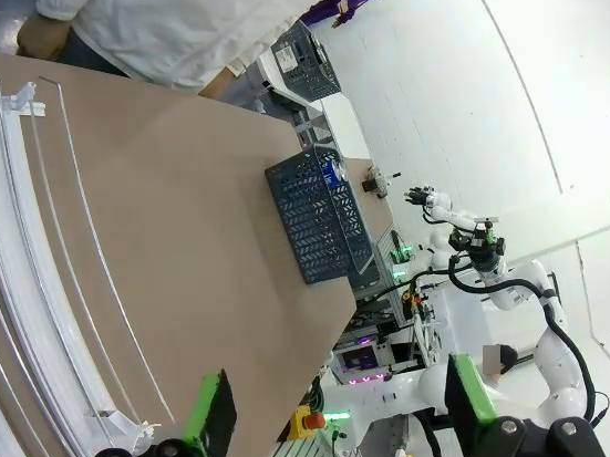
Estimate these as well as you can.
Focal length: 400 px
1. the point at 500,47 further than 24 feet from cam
No.
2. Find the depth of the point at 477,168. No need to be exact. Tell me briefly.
The depth is 12 feet.
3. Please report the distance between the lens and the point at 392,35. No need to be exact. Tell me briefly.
12 feet.
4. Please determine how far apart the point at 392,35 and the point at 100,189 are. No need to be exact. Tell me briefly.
approx 13 feet
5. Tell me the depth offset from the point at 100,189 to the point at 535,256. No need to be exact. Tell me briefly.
Just about 11 feet.
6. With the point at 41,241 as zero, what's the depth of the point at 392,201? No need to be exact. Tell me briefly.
The point at 392,201 sits 12 feet further back.
